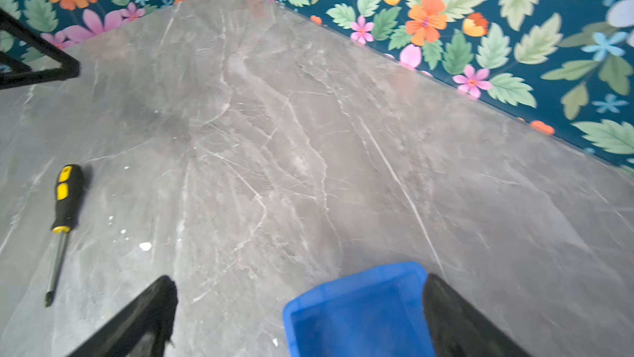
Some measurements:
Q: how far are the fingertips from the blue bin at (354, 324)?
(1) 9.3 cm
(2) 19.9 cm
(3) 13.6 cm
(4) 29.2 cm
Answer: (2) 19.9 cm
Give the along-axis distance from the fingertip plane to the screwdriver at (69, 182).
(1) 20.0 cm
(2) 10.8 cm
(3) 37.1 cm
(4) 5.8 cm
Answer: (1) 20.0 cm
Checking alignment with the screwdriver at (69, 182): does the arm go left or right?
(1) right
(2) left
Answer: (2) left
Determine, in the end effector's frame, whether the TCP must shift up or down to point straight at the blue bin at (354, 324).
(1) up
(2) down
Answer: (2) down
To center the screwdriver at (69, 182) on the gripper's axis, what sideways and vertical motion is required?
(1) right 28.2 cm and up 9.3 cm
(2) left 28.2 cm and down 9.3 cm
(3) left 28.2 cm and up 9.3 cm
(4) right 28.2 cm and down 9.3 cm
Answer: (2) left 28.2 cm and down 9.3 cm
